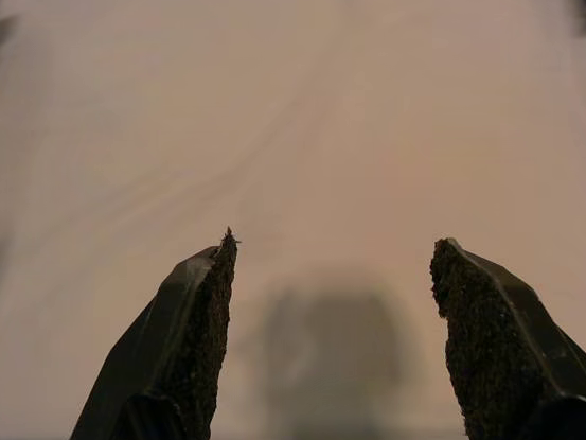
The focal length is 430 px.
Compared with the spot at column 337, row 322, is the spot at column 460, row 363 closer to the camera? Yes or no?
yes
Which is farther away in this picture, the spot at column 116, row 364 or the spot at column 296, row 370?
the spot at column 296, row 370
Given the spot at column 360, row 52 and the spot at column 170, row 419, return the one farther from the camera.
the spot at column 360, row 52
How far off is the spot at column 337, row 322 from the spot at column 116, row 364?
8.7 inches
